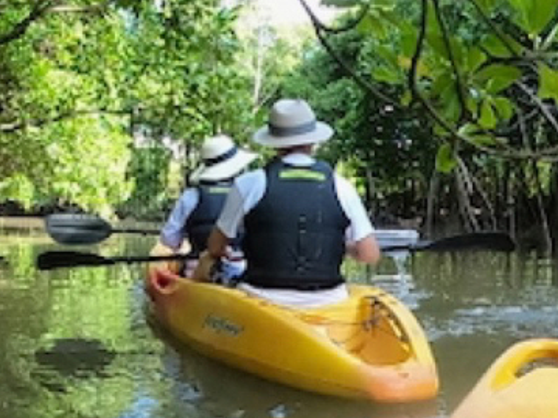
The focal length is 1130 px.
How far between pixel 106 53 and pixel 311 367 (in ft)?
29.5

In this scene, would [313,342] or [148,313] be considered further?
[148,313]

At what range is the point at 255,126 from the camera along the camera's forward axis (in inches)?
603

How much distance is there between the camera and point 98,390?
524 cm

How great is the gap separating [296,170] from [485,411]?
302cm

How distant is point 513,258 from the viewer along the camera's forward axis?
1417cm

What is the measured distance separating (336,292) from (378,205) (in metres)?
25.1

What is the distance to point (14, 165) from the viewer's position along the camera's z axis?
2223 cm

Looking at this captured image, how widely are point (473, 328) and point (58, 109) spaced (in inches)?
335

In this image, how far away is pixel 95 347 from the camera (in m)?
6.63

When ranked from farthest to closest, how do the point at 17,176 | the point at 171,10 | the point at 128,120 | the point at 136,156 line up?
the point at 136,156 > the point at 17,176 > the point at 128,120 > the point at 171,10

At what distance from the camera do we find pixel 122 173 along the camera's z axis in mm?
19260

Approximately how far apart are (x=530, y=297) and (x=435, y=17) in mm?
7429

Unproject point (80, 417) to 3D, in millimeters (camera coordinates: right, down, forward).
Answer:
(-826, 864, 4641)

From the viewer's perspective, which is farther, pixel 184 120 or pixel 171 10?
pixel 184 120

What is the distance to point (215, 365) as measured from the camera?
5.83 meters

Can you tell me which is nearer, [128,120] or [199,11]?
[199,11]

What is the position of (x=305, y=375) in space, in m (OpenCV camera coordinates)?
(0.12, 0.75, 5.04)

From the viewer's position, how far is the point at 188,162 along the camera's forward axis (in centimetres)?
2645

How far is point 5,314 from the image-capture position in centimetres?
820

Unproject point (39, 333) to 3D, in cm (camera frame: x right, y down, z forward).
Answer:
(-154, 80, 723)

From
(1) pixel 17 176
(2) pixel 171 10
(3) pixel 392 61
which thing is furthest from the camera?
(1) pixel 17 176

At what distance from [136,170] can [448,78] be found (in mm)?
28826
